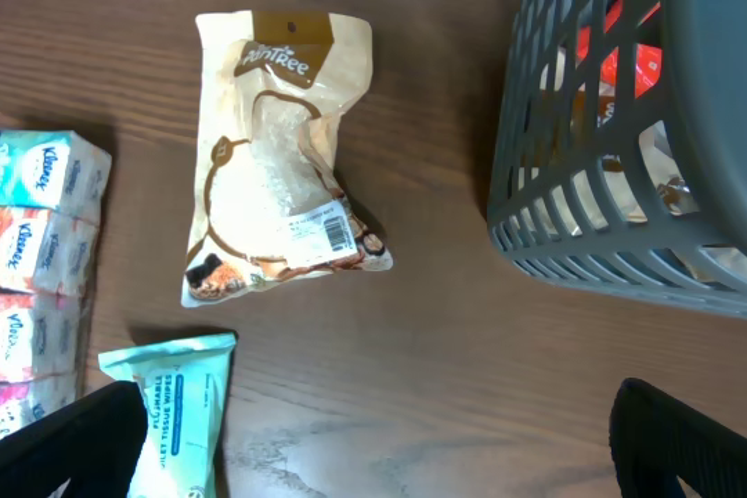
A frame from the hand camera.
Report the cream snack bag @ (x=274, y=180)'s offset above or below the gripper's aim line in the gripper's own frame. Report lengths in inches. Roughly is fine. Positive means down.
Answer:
1
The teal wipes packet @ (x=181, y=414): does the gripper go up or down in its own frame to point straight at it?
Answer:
down
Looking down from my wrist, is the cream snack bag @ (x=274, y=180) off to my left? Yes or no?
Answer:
Yes.
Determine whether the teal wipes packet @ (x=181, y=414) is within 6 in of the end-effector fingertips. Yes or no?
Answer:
No.
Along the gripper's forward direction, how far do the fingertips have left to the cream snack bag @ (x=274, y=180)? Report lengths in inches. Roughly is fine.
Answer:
10
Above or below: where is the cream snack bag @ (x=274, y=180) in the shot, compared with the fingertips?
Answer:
Above.
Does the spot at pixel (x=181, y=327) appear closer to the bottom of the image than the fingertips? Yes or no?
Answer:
No.
